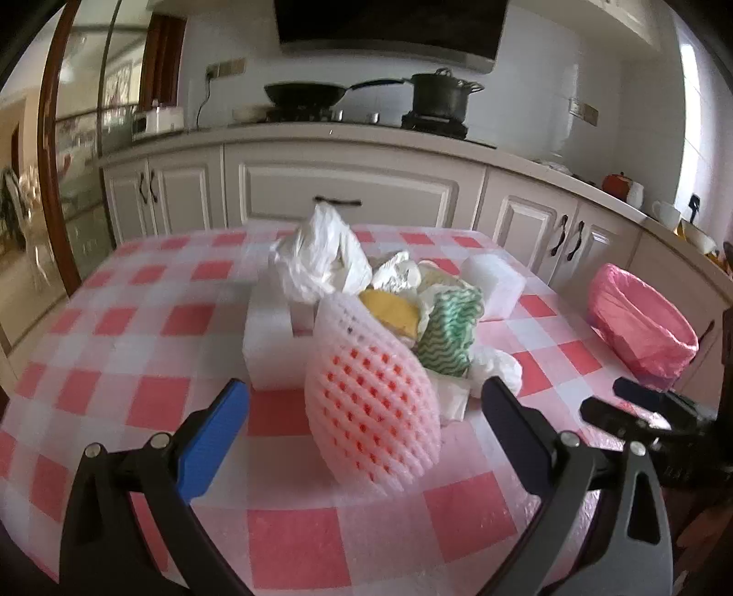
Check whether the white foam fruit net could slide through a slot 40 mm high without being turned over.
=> nope
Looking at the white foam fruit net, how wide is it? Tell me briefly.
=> About 68 mm.
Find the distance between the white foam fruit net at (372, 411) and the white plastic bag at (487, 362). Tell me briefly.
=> It's about 121 mm.
